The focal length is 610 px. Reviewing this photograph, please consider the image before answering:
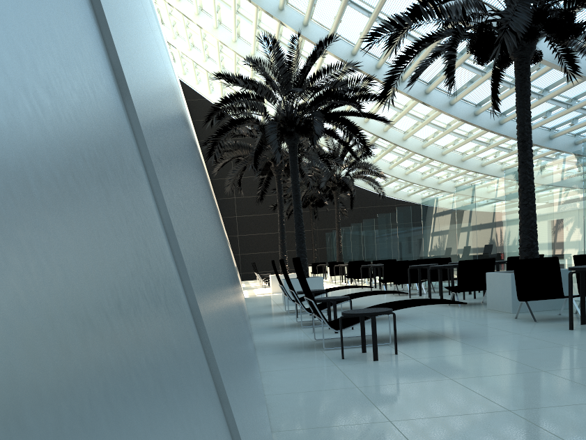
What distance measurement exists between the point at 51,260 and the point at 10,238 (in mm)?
74

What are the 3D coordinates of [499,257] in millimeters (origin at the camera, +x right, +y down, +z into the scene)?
(4801, 889, 14348)

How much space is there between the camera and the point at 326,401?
459 cm

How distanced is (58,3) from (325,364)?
5.70m

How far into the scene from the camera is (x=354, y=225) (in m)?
29.9

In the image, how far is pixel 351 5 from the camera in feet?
64.0

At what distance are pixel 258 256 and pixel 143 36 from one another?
37316 millimetres

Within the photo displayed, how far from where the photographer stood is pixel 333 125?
16.2 metres

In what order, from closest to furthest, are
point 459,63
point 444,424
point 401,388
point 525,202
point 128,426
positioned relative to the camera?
1. point 128,426
2. point 444,424
3. point 401,388
4. point 525,202
5. point 459,63

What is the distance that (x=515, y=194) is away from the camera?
12913 millimetres

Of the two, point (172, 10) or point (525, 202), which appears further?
point (172, 10)

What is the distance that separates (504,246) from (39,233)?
14.5 meters

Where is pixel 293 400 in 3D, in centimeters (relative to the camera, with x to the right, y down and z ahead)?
(0, 144, 472)

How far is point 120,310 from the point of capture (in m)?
0.65

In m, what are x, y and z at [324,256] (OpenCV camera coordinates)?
(2.08, 2.42, 40.75)

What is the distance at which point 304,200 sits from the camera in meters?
37.3

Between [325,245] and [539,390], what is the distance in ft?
119

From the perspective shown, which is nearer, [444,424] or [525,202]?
[444,424]

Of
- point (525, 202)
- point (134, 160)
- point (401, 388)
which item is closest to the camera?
point (134, 160)

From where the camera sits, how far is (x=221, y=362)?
154cm

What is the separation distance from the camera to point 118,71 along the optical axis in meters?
1.42

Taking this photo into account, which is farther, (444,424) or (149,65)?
(444,424)

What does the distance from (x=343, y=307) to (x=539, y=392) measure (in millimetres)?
9037
